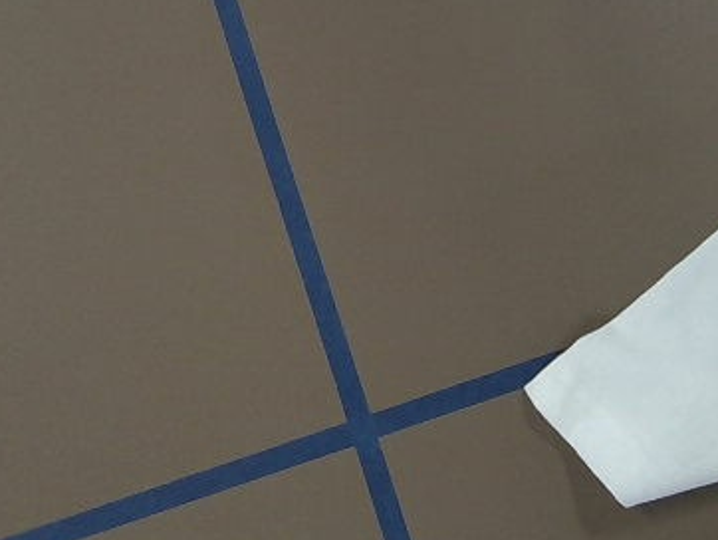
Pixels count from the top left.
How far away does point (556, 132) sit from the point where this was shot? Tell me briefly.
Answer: It's about 15.3 inches away.
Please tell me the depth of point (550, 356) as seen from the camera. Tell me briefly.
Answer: Its depth is about 14.8 inches.
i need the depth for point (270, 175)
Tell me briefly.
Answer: Depth: 15.5 inches.
